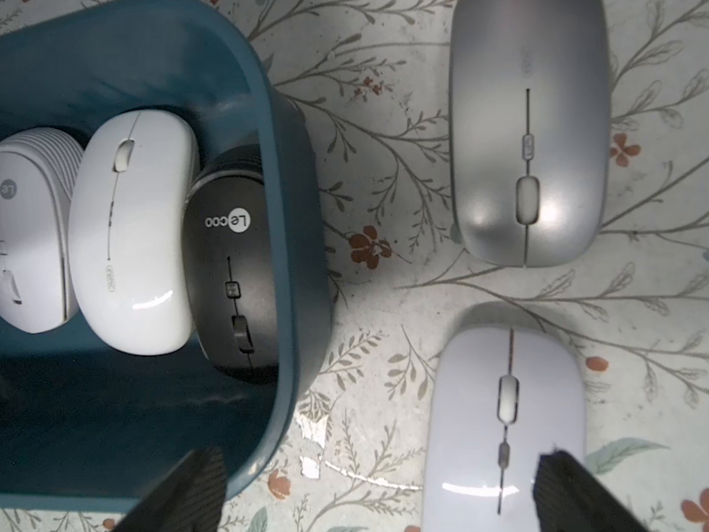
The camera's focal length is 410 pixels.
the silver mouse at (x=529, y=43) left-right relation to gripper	right
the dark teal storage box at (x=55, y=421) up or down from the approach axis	down
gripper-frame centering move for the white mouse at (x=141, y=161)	10.9 cm left, 3.4 cm up
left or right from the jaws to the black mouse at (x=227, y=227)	left
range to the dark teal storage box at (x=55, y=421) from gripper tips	21.1 cm
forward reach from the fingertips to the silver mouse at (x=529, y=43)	10.0 cm
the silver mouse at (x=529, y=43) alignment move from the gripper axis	5.1 cm right, 8.0 cm up
